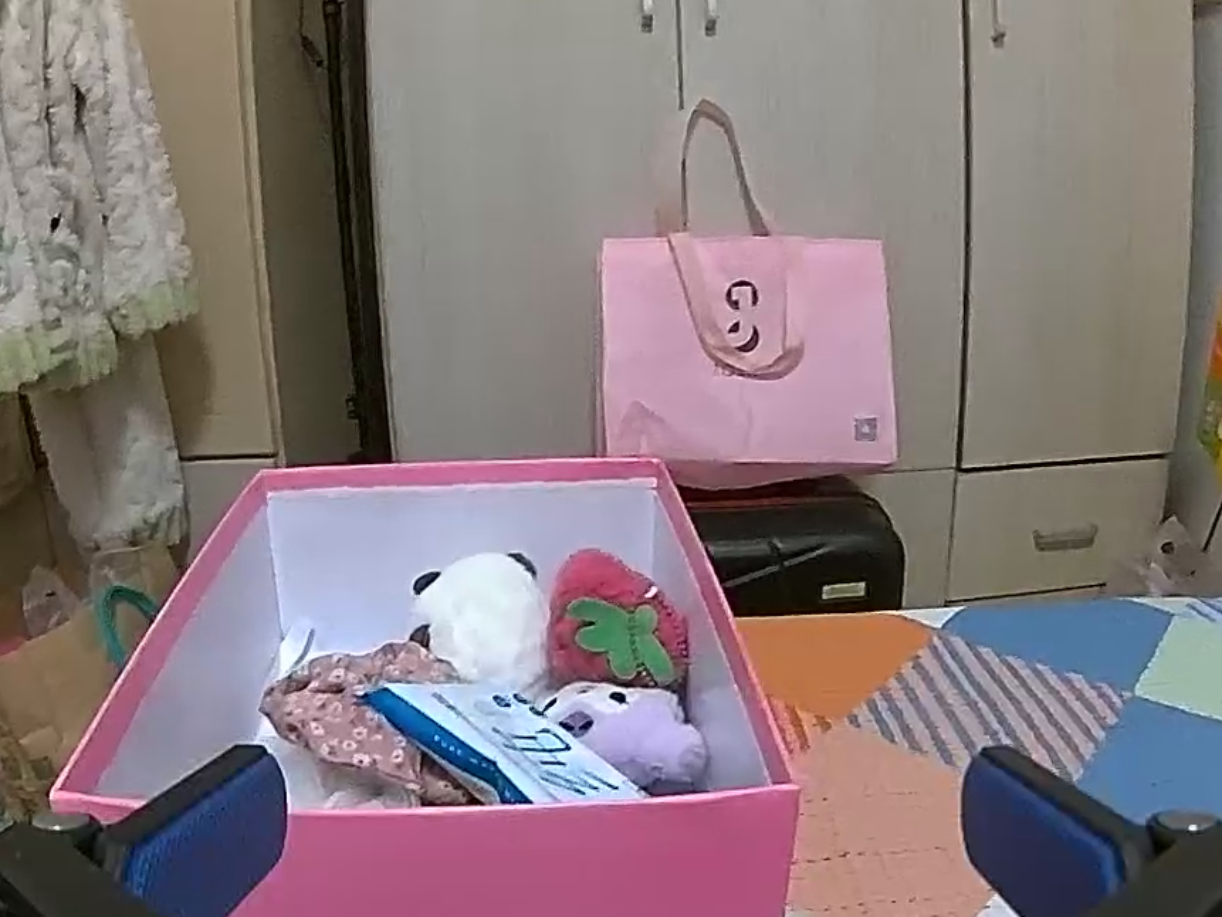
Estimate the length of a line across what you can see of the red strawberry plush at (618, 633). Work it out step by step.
Real size ≈ 5.3 cm
Endpoints: (614, 686), (624, 562)
Size in the image = √((624 - 614)² + (686 - 562)²) = 124 px
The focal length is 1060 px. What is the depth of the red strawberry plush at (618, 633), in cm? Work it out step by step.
Depth = focal length · real size / size in the image = 1060 · 5.3 / 124 = 45.3 cm
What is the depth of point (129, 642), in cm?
112.0
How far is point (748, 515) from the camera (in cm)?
110.9
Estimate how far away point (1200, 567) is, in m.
1.28
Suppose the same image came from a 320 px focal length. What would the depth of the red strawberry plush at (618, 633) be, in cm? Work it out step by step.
Depth = focal length · real size / size in the image = 320 · 5.3 / 124 = 13.7 cm
